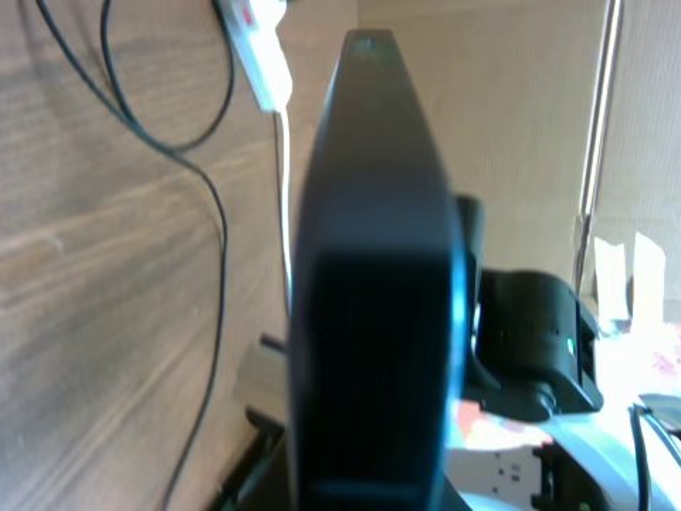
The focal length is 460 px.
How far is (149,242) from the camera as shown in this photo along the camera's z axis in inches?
16.25

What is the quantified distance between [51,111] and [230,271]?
0.262 metres

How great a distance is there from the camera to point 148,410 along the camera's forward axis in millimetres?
424

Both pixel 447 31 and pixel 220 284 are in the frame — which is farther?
pixel 447 31

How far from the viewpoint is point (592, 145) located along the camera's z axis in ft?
2.863

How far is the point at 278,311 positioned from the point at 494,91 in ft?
1.952

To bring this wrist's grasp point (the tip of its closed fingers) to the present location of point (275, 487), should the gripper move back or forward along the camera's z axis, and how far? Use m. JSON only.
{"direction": "back", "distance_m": 0.036}

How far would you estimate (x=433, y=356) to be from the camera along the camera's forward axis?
46 mm

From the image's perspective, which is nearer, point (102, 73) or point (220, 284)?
point (102, 73)

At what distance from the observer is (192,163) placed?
46.1cm

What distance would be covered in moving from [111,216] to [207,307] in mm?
162

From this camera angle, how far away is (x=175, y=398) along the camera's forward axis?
0.458 meters

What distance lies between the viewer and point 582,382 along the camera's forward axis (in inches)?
10.27

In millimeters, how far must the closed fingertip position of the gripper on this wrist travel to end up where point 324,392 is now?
51

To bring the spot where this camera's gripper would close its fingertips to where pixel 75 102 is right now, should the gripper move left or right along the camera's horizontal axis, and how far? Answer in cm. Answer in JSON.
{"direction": "left", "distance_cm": 19.2}

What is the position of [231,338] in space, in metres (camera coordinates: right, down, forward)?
(-0.130, 0.099, 0.549)

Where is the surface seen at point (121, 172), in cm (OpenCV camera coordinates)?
(-18.1, -6.9, 37.6)

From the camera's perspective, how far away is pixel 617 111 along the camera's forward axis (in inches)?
33.06

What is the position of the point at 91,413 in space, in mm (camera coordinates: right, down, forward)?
(-200, 127, 364)

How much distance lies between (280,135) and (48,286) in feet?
1.243

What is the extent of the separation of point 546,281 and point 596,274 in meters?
0.785

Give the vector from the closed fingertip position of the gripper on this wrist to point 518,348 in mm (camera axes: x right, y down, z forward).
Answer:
(101, 18, 162)

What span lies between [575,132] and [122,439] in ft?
2.899

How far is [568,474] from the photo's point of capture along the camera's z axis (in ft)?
1.387

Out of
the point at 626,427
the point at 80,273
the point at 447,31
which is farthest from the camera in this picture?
the point at 447,31

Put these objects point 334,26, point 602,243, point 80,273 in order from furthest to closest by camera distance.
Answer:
point 602,243 → point 334,26 → point 80,273

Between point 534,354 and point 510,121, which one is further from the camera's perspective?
point 510,121
